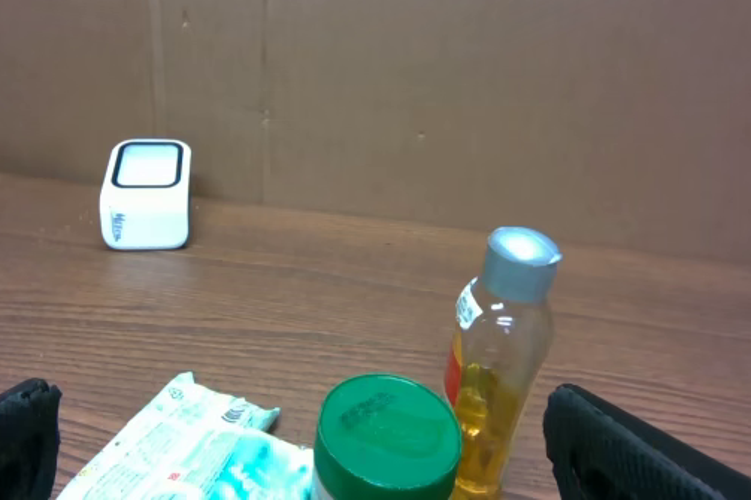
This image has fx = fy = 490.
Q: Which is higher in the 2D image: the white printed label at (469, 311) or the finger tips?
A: In the 2D image, the white printed label at (469, 311) appears higher than the finger tips.
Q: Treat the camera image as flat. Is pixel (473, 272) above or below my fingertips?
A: Pixel (473, 272) appears above the fingertips in the camera image.
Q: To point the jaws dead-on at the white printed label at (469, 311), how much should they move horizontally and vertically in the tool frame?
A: In the gripper's own frame, pointing the fingers straight at the white printed label at (469, 311) calls for a shift of 7.3 cm to the right and 5.9 cm down.
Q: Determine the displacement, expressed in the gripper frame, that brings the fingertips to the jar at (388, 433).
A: 3.2 cm to the right, 9.6 cm down and 8.2 cm forward in the gripper frame.
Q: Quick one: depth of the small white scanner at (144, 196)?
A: 50.2 cm, roughly.
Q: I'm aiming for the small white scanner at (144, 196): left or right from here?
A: Left, no doubt.
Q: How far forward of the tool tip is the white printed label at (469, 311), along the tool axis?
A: Around 12.1 cm forward.
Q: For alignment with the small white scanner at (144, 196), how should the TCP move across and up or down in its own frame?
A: The sideways and vertical offset from the gripper's axis to the small white scanner at (144, 196) is 17.9 cm to the left and 10.6 cm down.
